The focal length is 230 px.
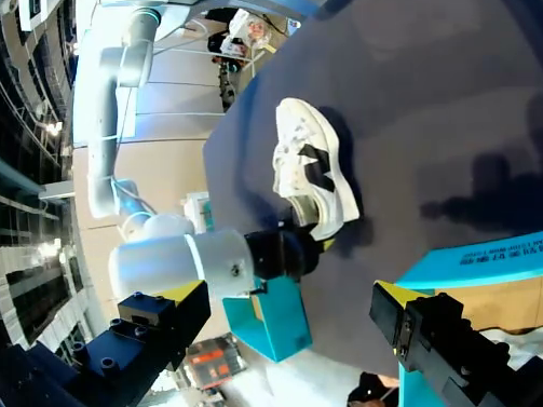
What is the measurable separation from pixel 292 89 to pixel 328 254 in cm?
45.2

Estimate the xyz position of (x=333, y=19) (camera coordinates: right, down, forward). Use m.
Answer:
(0.140, -0.451, 0.411)

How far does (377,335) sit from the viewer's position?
42.5 centimetres

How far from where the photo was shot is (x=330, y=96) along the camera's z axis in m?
0.470

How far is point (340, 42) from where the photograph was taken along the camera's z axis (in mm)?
412

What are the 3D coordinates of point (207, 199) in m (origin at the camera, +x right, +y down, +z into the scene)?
(-0.580, -0.037, 2.023)

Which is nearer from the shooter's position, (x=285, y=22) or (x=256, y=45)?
(x=285, y=22)

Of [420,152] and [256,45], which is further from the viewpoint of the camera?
[256,45]

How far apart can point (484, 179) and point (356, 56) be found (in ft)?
1.153

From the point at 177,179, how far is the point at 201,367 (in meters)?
3.585

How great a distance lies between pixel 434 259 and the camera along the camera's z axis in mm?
273

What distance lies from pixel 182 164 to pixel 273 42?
1.561 meters

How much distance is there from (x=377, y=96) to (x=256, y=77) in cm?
49.8

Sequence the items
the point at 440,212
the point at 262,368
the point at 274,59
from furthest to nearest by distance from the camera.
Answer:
the point at 262,368, the point at 274,59, the point at 440,212

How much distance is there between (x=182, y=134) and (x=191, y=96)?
562 millimetres

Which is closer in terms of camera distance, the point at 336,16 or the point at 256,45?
the point at 336,16

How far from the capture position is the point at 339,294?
518mm

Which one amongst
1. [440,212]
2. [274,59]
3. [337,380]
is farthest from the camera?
[337,380]

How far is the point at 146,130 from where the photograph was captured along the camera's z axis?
6.703ft

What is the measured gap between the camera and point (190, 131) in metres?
2.335

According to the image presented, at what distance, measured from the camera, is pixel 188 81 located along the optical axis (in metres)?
2.422

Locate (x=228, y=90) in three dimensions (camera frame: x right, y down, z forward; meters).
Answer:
(-0.565, -1.411, 2.582)

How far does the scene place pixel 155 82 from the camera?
7.182ft
